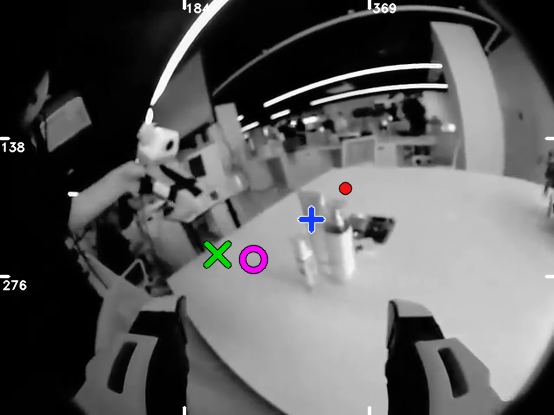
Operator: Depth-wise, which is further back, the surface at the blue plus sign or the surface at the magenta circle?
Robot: the surface at the magenta circle
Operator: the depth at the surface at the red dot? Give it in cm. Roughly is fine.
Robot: 83 centimetres
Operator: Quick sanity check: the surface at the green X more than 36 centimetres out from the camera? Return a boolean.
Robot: true
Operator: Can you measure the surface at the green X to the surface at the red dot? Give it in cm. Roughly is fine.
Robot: 62 centimetres
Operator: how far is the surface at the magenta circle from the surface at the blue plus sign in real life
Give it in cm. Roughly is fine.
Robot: 25 centimetres
